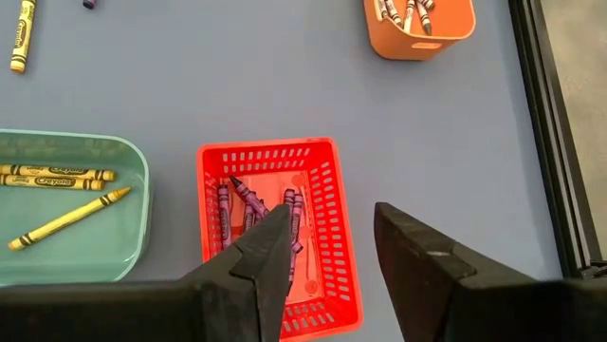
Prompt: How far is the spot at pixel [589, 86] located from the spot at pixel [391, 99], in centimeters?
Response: 196.1 centimeters

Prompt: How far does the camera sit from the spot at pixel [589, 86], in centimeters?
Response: 163.6 centimeters

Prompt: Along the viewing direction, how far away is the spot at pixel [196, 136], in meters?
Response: 0.294 meters

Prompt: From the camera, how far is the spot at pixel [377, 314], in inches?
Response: 11.6 inches

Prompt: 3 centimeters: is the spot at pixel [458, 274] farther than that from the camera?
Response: Yes

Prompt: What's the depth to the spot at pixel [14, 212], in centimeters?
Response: 24.6 centimeters

